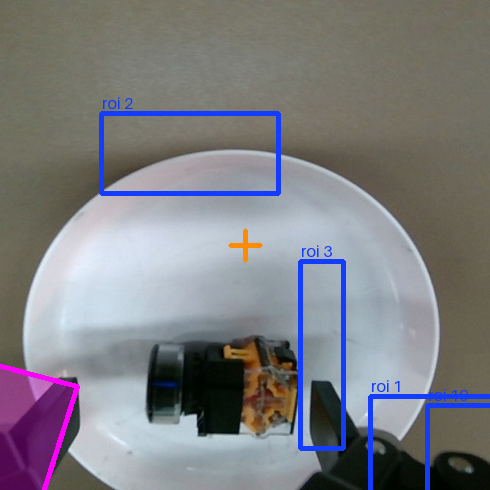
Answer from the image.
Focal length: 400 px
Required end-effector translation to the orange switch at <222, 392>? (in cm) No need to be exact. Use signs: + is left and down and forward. [-1, 0, 0]
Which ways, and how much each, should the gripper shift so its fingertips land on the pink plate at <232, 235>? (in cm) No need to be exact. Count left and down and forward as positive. [-1, -6, 2]
